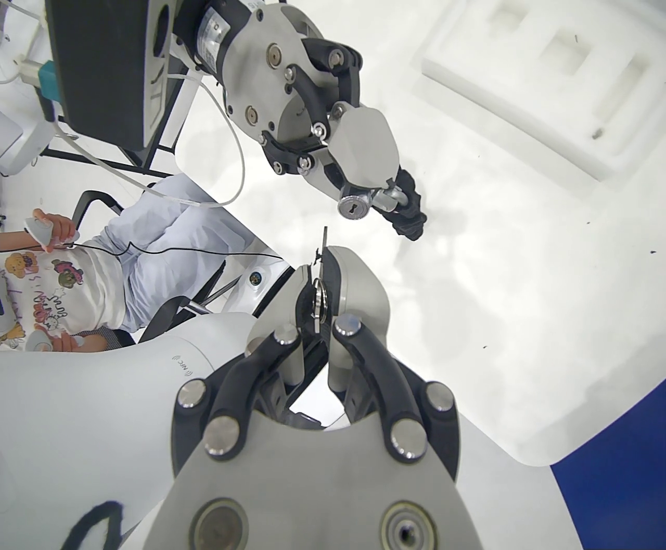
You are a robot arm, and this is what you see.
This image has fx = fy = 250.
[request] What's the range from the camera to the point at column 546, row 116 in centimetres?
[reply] 29.3 cm
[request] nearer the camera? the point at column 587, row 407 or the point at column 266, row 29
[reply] the point at column 266, row 29
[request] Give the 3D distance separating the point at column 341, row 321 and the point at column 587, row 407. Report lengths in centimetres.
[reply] 49.5 cm
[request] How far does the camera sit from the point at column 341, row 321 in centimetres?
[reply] 9.1 cm
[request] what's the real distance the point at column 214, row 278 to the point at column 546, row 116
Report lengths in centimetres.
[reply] 88.2 cm
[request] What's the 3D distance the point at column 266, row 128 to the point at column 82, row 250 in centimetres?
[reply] 91.2 cm
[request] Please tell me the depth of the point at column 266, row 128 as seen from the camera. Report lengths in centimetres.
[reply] 16.0 cm
